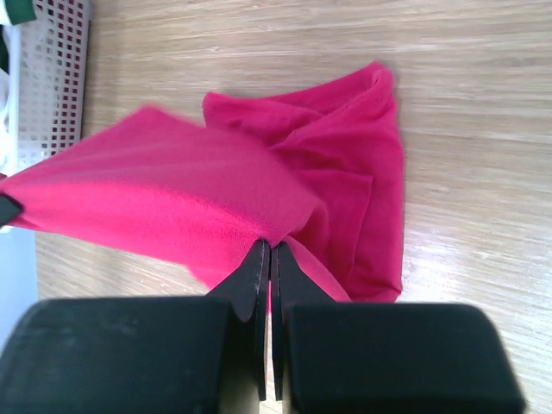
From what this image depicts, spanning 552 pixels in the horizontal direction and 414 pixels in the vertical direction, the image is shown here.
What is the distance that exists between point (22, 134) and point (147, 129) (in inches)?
9.47

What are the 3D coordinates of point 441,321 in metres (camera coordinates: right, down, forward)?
(0.016, 0.011, 0.033)

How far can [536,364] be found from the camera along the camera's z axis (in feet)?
0.821

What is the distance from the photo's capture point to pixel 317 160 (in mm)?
301

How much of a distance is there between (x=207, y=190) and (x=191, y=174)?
2.5 centimetres

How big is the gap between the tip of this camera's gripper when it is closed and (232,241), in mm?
20

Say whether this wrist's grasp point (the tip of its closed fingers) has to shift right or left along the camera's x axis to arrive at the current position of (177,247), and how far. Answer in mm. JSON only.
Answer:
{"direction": "left", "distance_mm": 49}

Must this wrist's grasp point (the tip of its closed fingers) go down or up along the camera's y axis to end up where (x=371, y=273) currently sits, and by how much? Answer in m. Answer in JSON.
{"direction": "down", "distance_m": 0.041}

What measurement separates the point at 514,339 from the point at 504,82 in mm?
192

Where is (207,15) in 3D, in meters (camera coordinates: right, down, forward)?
(-0.074, -0.201, 0.352)

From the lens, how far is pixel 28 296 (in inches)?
25.10

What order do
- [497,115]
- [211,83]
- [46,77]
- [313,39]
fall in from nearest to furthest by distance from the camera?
[497,115] → [313,39] → [211,83] → [46,77]

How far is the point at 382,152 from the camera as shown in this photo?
27.8cm

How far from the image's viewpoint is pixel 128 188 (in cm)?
17.7

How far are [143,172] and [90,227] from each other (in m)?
0.045

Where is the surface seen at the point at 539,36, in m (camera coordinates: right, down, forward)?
(0.176, -0.114, 0.225)

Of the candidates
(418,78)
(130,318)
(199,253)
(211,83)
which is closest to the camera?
(130,318)

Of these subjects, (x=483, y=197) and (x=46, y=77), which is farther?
(x=46, y=77)

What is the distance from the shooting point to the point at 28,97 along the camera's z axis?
1.253 feet

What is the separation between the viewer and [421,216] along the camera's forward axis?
0.276 metres

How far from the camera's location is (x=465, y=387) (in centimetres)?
3.0

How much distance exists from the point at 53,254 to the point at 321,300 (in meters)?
0.624

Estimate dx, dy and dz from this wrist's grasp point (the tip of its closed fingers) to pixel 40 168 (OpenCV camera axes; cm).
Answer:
(-14.2, -4.1, 5.5)

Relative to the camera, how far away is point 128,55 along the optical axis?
0.416m

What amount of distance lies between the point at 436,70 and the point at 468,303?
18.4 centimetres

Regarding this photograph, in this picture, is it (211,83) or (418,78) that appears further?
(211,83)
